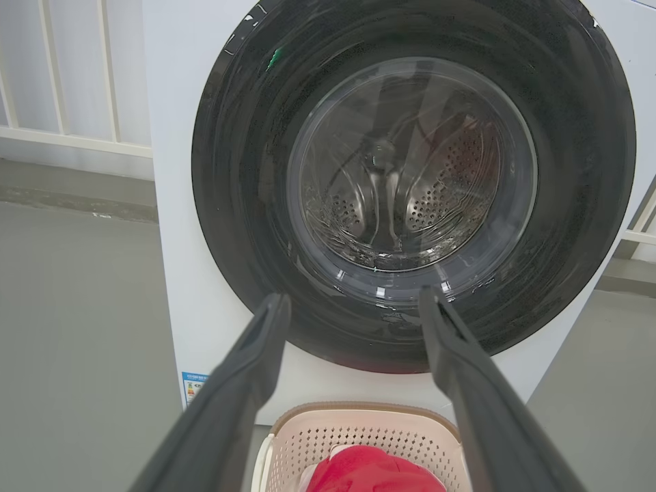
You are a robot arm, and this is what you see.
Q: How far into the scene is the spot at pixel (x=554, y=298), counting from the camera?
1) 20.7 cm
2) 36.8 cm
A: 2)
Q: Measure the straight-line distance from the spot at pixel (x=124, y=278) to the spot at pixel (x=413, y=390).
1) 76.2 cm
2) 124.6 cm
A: 1)
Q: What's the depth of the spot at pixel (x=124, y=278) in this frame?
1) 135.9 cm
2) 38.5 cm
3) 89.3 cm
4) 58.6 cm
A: 3)
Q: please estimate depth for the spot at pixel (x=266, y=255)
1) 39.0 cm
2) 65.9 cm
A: 1)
